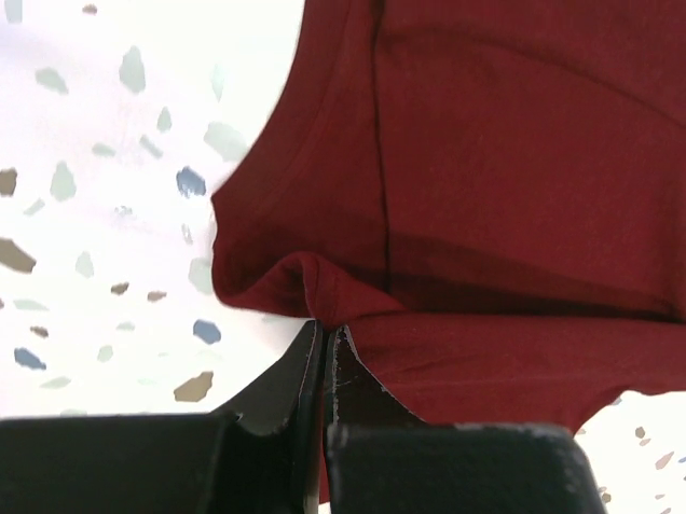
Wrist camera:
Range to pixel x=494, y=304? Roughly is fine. approximately 9 inches
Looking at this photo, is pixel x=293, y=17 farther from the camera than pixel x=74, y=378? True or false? false
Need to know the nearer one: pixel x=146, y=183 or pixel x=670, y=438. pixel x=146, y=183
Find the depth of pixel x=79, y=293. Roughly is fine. approximately 8 inches
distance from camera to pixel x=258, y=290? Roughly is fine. approximately 8 inches
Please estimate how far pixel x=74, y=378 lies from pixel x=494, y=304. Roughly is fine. approximately 9 inches
